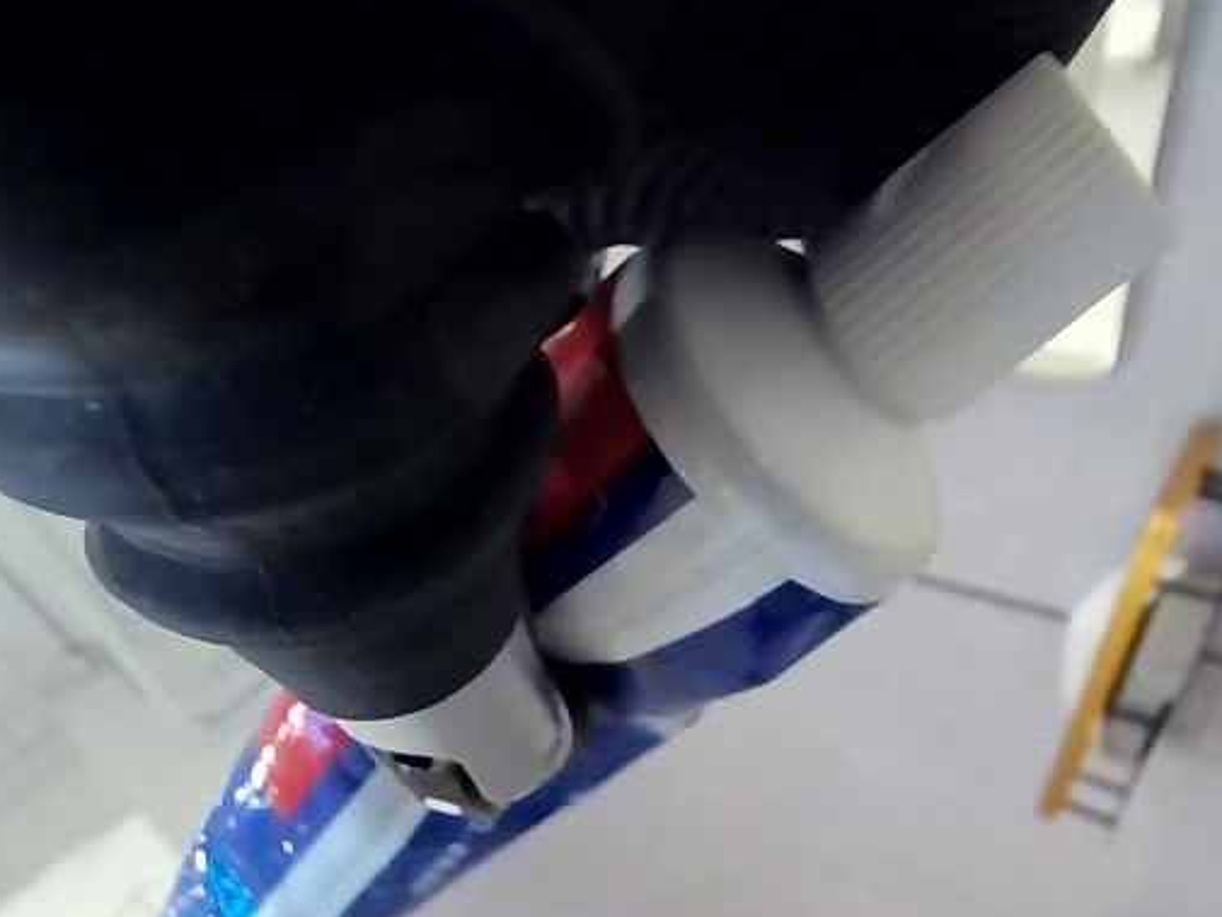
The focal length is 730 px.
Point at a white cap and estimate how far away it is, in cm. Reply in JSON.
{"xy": [1019, 218], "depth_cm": 7.0}
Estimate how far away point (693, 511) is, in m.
0.080
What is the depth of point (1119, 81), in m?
0.391
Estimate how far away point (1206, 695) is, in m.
0.567
